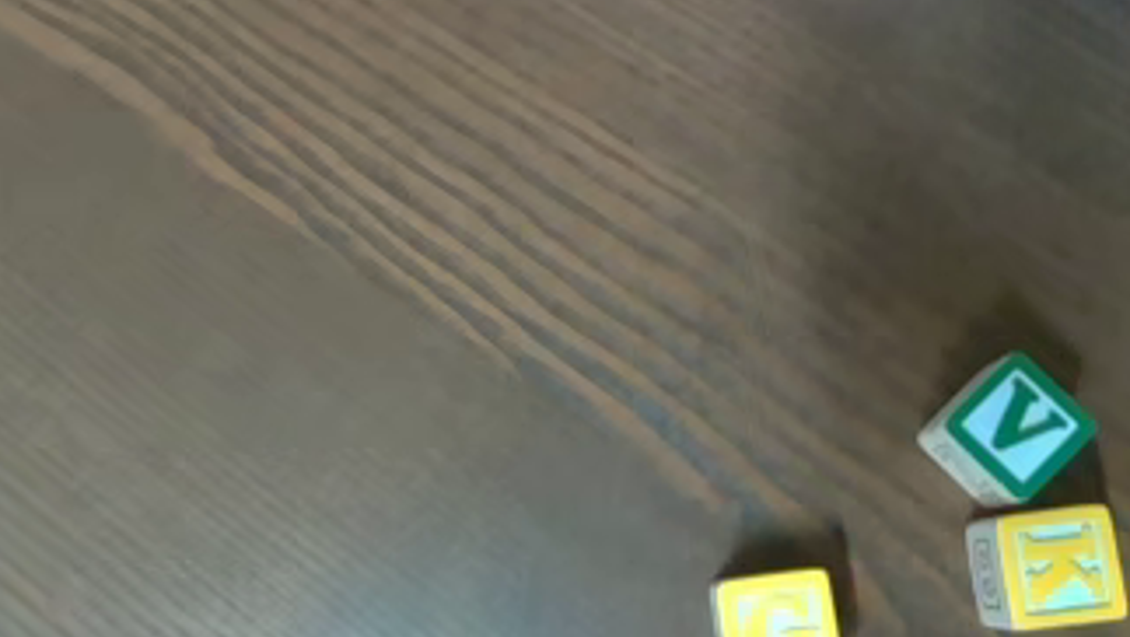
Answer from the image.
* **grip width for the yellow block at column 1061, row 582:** 29 mm.
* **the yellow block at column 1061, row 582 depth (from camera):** 297 mm.
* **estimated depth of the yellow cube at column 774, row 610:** 302 mm.
